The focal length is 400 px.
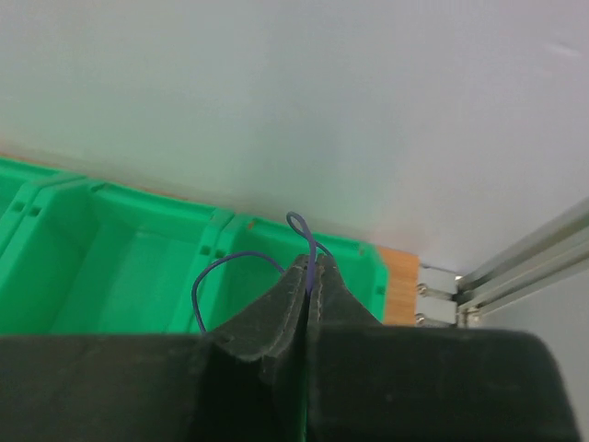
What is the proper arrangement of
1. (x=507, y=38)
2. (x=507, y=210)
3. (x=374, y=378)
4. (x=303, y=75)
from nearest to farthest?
1. (x=374, y=378)
2. (x=507, y=38)
3. (x=303, y=75)
4. (x=507, y=210)

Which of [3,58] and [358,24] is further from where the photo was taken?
[3,58]

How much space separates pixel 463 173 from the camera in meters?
0.25

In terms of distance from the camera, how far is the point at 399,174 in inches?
10.58

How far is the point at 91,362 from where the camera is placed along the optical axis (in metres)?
0.03

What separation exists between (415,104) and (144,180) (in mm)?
242

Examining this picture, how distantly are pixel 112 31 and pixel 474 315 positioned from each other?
37.0 cm

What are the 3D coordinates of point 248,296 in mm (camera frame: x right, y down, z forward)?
(-38, 63, 335)

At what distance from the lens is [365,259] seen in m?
0.31

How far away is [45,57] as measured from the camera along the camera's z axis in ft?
0.81

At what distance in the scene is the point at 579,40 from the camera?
0.526 feet

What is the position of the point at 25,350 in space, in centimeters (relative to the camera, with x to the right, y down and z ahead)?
(-2.2, 1.1, 3.4)

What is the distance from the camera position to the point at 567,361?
10.35 inches

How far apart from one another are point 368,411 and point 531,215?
0.30 meters

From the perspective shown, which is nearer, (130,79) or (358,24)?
(358,24)

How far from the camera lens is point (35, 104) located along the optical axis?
292 mm

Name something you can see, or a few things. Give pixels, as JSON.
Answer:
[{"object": "thin purple wire", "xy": [311, 261]}]

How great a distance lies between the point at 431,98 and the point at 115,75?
0.19 m
